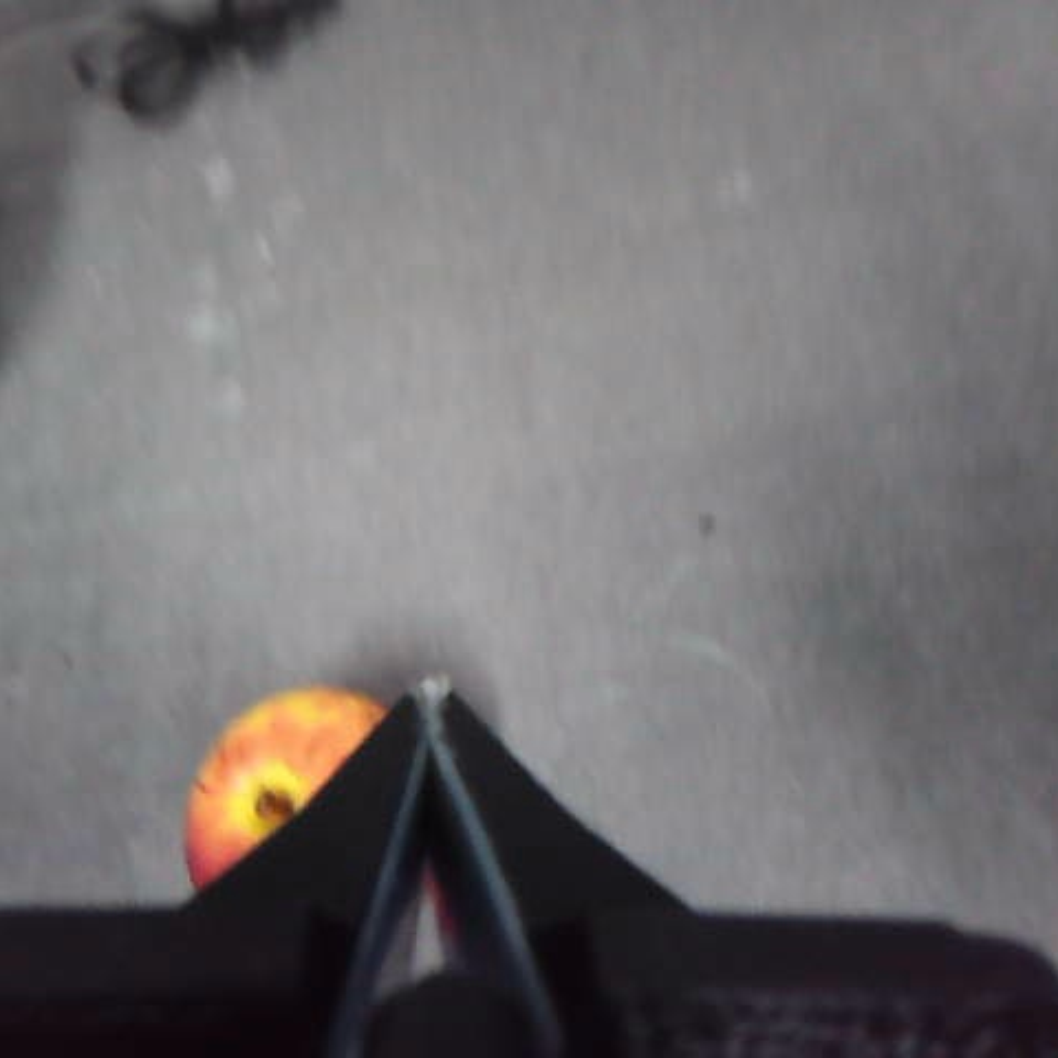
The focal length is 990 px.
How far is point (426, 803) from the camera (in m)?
0.113
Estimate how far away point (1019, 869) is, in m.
0.270
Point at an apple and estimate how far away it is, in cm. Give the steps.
Pixel: (283, 783)
Edge pixels: (185, 851), (337, 688)
Size in pixels = sqrt((337 - 185)^2 + (851 - 688)^2) = 223 px
Actual size ≈ 6.3 cm
Depth = focal length * actual size / size in pixels = 990 * 6.3 / 223 = 28.0 cm
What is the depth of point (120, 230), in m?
0.496
